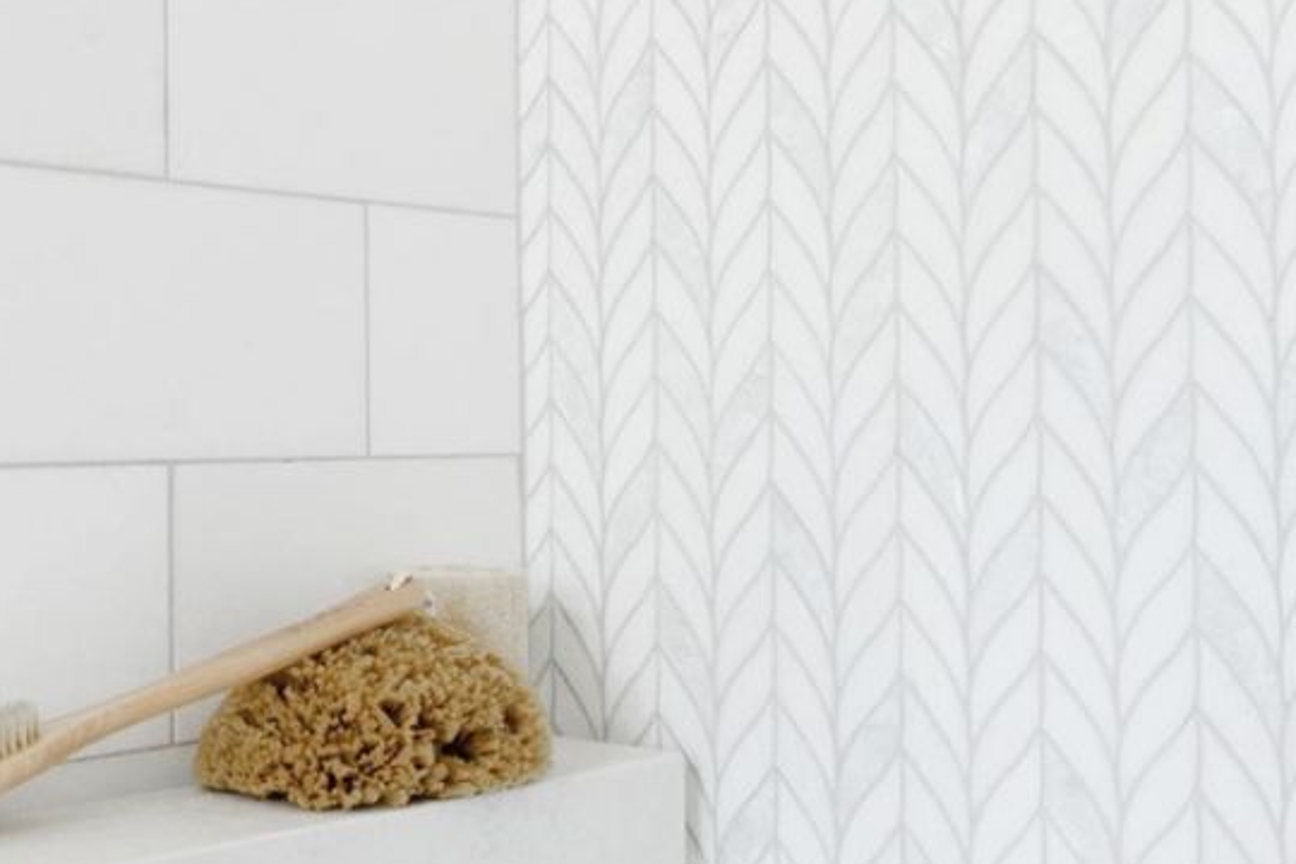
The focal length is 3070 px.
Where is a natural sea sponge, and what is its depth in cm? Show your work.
Pixel: (380, 726)
Edges: (200, 745), (541, 706)
Apparent size = sqrt((541 - 200)^2 + (745 - 706)^2) = 343 px
True size: about 18.4 cm
Distance from the camera = focal length * true size / apparent size = 3070 * 18.4 / 343 = 164.7 cm
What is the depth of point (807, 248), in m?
1.745
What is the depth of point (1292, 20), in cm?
156.0
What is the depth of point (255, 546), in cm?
174.3
